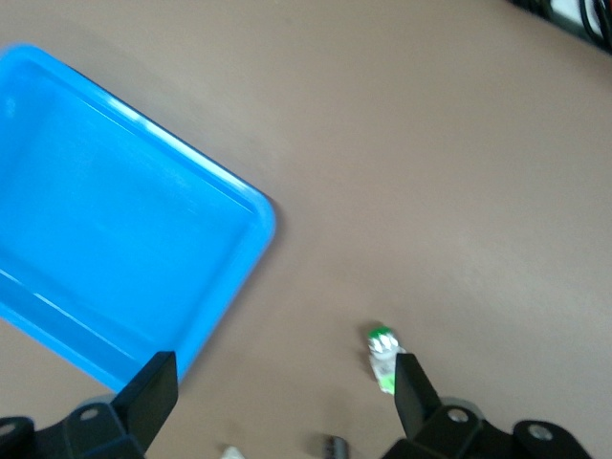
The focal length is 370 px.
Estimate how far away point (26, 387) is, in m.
0.425
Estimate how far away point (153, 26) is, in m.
0.388
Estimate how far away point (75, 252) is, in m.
0.410
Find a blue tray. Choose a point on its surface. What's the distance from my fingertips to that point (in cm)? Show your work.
Where the fingertips would meet: pixel (285, 373), depth ≈ 16.4 cm
Blue tray: pixel (132, 239), depth ≈ 40.7 cm
Forward = object depth - fingertip depth = 40.7 - 16.4 = 24.3 cm
Right of the fingertips ≈ -18.4 cm
Down from the fingertips ≈ -5.6 cm
Total distance = √(forward² + right² + down²) = √(24.3² + (-18.4)² + (-5.6)²) = 31.0 cm
